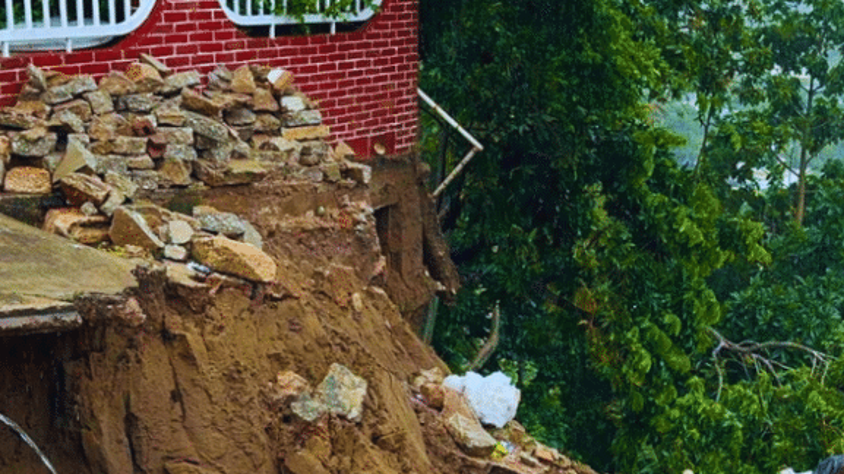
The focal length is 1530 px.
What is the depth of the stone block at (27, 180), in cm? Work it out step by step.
Edges: (3, 179), (52, 183)
Real size ≈ 24.5 cm
Size in the image = √((52 - 3)² + (183 - 179)²) = 49 px
Distance = focal length × real size / size in the image = 1530 × 24.5 / 49 = 765.0 cm
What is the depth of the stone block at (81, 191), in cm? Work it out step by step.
Edges: (58, 187), (111, 190)
Real size ≈ 26.7 cm
Size in the image = √((111 - 58)² + (190 - 187)²) = 53 px
Distance = focal length × real size / size in the image = 1530 × 26.7 / 53 = 770.8 cm
